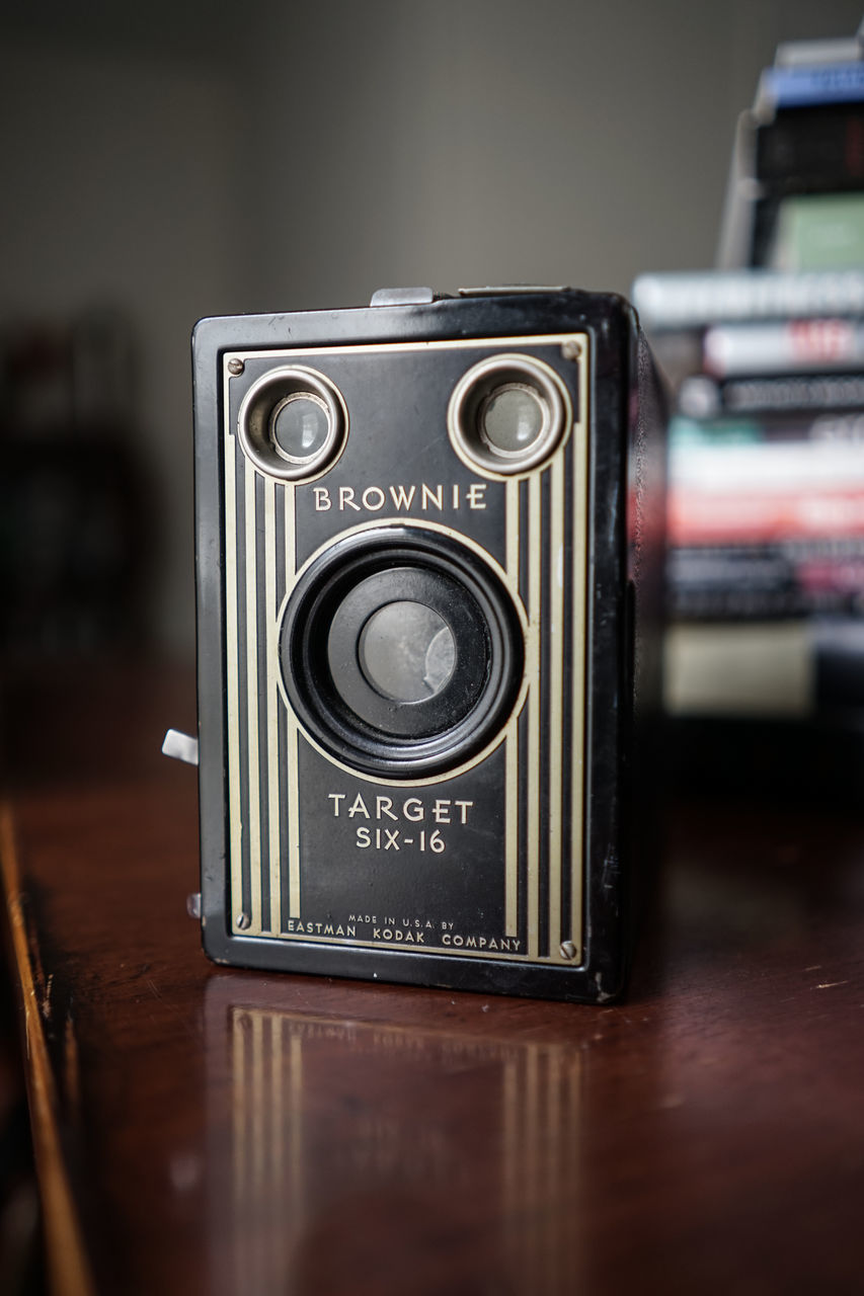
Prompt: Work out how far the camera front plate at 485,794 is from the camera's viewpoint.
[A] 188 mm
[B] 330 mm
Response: [B]

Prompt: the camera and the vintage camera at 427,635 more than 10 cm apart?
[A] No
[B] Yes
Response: [B]

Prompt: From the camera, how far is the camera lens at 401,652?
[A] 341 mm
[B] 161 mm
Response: [A]

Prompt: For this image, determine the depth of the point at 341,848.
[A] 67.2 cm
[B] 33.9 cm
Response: [B]

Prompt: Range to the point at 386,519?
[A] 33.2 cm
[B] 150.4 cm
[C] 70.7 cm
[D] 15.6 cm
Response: [A]

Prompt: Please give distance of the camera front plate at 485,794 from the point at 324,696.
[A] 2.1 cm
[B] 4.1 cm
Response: [B]

